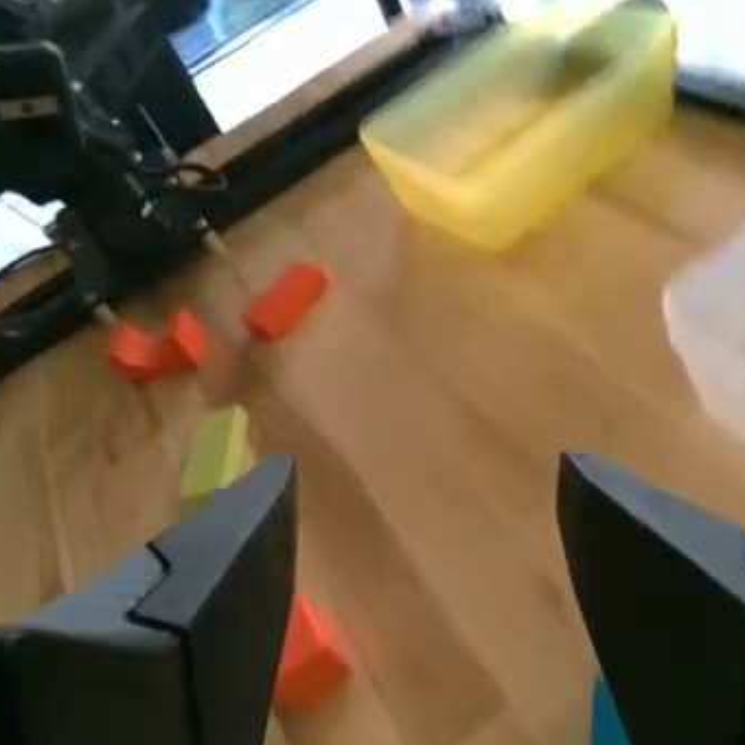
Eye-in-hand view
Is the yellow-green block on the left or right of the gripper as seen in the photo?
I'm going with left.

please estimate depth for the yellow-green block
I'd say 409mm.

